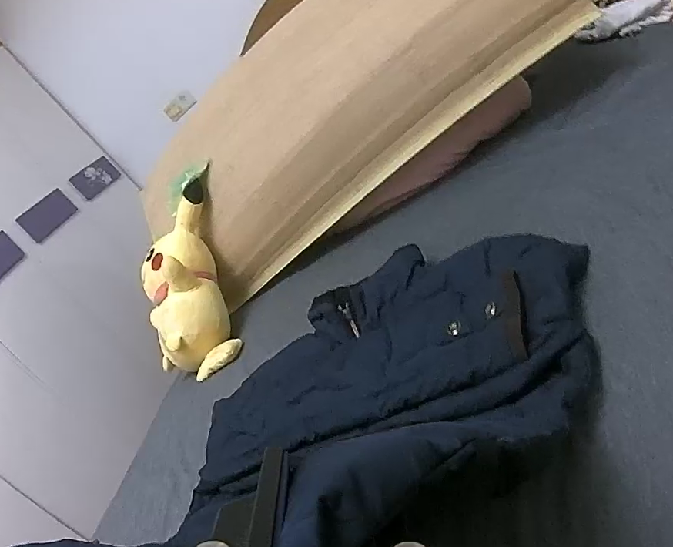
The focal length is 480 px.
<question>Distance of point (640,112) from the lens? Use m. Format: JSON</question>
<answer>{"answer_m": 0.57}</answer>
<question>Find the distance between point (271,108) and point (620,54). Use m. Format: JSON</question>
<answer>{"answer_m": 0.75}</answer>
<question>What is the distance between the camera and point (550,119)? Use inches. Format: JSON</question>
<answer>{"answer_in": 30}</answer>
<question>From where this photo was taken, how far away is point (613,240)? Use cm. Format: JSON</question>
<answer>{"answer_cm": 42}</answer>
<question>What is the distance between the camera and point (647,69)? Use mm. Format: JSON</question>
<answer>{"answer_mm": 652}</answer>
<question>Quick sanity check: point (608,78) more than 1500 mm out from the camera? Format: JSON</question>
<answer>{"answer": false}</answer>
